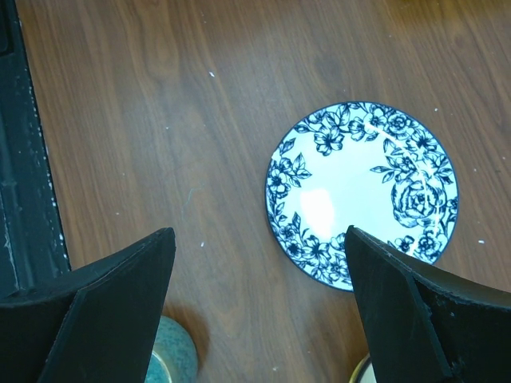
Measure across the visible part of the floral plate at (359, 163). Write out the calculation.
Physical span ≈ 21.6 cm
Edge pixels: (269, 223), (449, 160)
Span in pixels = √((449 - 269)² + (223 - 160)²) = 191 px
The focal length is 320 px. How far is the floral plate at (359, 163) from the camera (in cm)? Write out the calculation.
Distance = focal length × physical span / span in pixels = 320 × 21.6 / 191 = 36.2 cm
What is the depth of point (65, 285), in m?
0.080
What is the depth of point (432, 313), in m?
0.074
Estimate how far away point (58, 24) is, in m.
0.411
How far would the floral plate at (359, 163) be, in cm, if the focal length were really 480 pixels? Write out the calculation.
Distance = focal length × physical span / span in pixels = 480 × 21.6 / 191 = 54.3 cm
